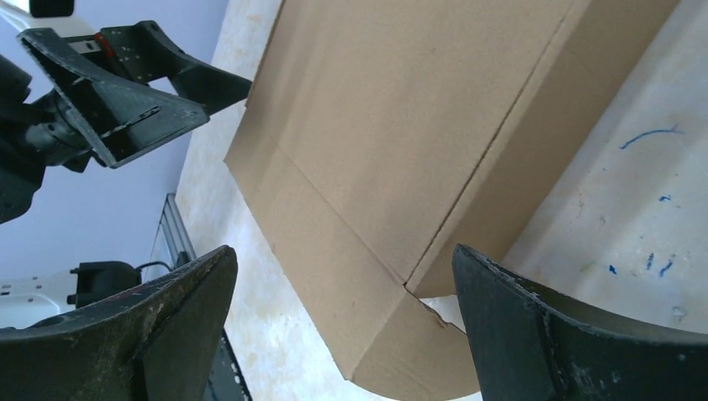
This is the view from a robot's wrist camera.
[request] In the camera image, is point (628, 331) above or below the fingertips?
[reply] Below
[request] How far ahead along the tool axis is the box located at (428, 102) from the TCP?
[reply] 6.3 centimetres
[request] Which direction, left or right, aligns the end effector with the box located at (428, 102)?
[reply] Right
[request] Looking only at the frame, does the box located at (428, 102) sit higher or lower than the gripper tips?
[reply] Higher
